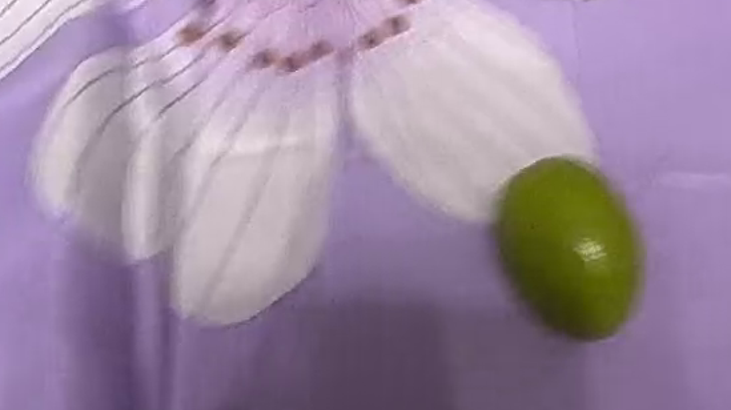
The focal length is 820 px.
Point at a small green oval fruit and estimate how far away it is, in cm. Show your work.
Pixel: (567, 249)
Endpoints: (529, 166), (612, 334)
Size in the image = sqrt((612 - 529)**2 + (334 - 166)**2) = 187 px
True size ~ 4.5 cm
Distance = focal length * true size / size in the image = 820 * 4.5 / 187 = 19.7 cm
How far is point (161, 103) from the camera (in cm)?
21.1
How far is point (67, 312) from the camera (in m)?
0.149
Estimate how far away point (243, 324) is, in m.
0.187
